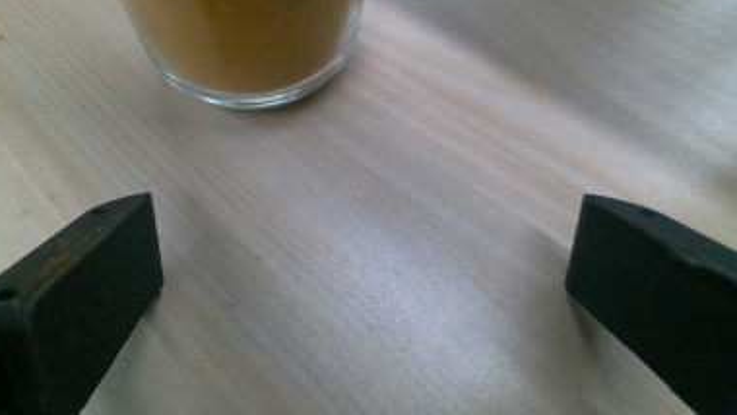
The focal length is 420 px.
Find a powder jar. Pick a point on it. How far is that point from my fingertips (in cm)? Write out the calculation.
Where the fingertips would meet: at (358, 206), depth ~ 11.2 cm
Powder jar: at (245, 16), depth ~ 11.2 cm
Ahead = object depth - fingertip depth = 11.2 - 11.2 = 0.0 cm
Right of the fingertips ~ -3.0 cm
Down from the fingertips ~ -5.0 cm
Straight-line distance = sqrt(ahead**2 + right**2 + down**2) = sqrt(0.0**2 + (-3.0)**2 + (-5.0)**2) = 5.8 cm
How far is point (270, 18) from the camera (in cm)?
11.4
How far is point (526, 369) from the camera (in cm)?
10.8
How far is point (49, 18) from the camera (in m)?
0.16
